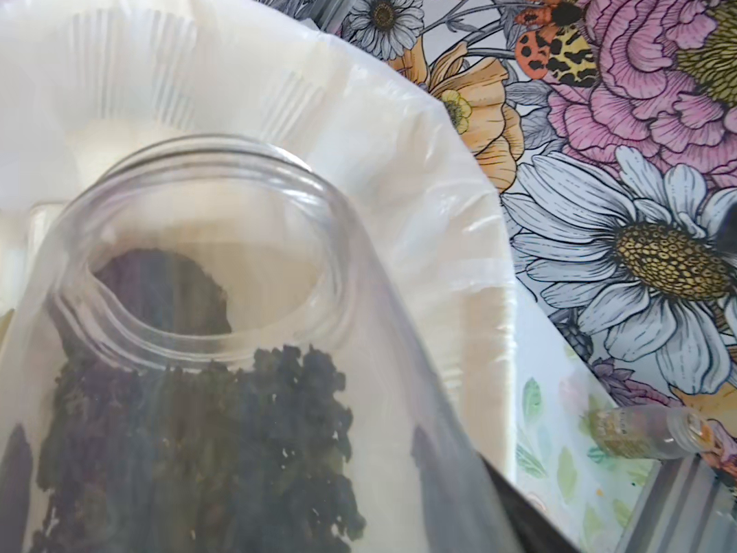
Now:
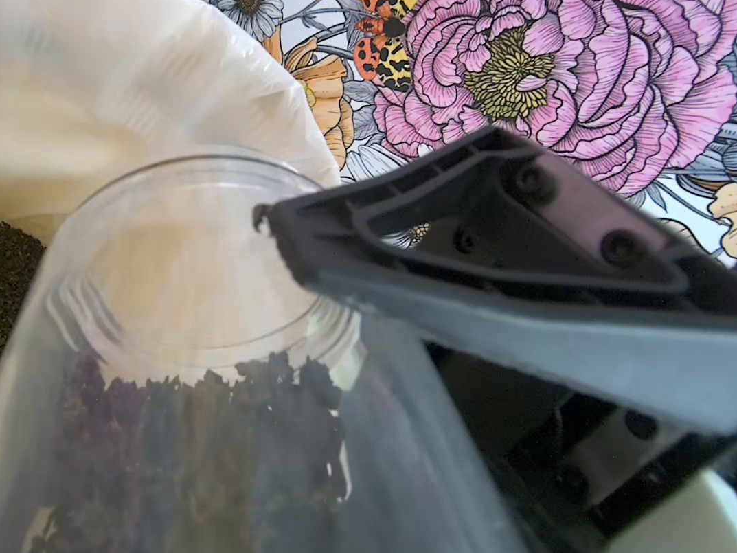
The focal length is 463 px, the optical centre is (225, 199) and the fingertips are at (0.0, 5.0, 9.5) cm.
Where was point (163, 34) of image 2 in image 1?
[283, 72]
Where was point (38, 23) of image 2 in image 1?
[167, 80]
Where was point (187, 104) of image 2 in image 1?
[315, 134]
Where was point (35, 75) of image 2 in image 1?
[169, 127]
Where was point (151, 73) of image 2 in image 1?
[275, 109]
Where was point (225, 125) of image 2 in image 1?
[358, 151]
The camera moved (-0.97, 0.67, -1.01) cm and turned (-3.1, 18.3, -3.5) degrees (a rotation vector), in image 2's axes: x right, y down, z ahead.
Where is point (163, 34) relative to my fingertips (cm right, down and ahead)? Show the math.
Same point in image 1: (283, 72)
Lens distortion: small
Corrected for the turn = (283, 72) rotated by (3.1, -18.3, 3.5) degrees = (142, 43)
Parallax in x = 142 - 163 = -21 px
Pixels from centre = 142 - 225 = -83 px
Depth = (focal length × move right - pixels from centre × move ahead) / parallax = (463 × (-0.97) - (-83) × (-1.01)) / (-21) = (-449.11 - 83.83) / (-21) = -532.94 / (-21) = 25.4 cm
Right of the camera ≈ -3.4 cm
Down from the camera ≈ -8.5 cm
From the fingertips = (right, down, depth) - fingertips = (-3.4, -8.5, 25.4) - (0.0, 5.0, 9.5) = (-3.4, -13.5, 15.9) cm
Between the fingers? no
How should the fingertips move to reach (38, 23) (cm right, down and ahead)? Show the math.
Same point in image 1: (167, 80)
Lens distortion: small
Corrected for the turn = (167, 80) rotated by (3.1, -18.3, 3.5) degrees = (12, 31)
Parallax in x = 12 - 38 = -26 px
Pixels from centre = 12 - 225 = -213 px
Depth = (focal length × move right - pixels from centre × move ahead) / parallax = (463 × (-0.97) - (-213) × (-1.01)) / (-26) = (-449.11 - 215.13) / (-26) = -664.24 / (-26) = 25.5 cm
Right of the camera ≈ -10.3 cm
Down from the camera ≈ -9.1 cm
From the fingertips = (right, down, depth) - fingertips = (-10.3, -9.1, 25.5) - (0.0, 5.0, 9.5) = (-10.3, -14.1, 16.0) cm
Between the fingers? no
